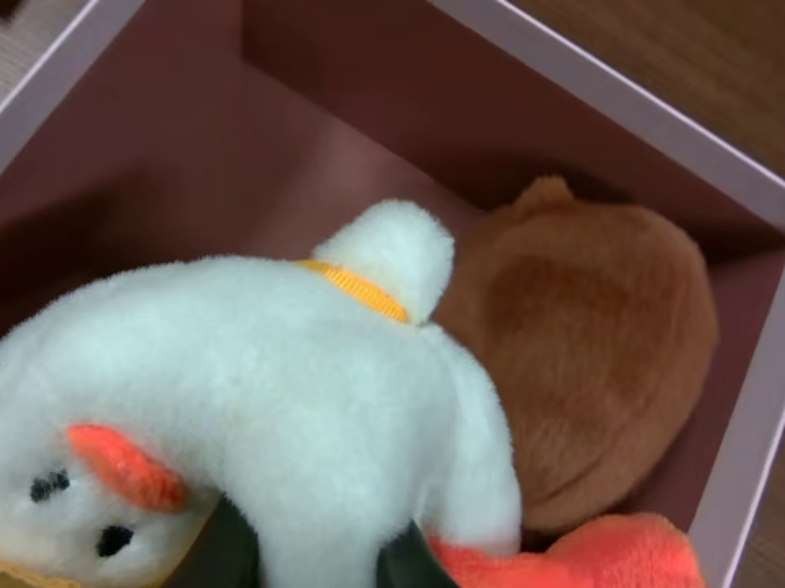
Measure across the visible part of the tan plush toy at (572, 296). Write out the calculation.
Real span ≈ 8.7 cm
Endpoints: (528, 190), (647, 473)
Apparent span = sqrt((647 - 528)^2 + (473 - 190)^2) = 307 px
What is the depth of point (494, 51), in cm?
14.5
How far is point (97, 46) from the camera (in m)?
0.128
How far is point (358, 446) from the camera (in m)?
0.070
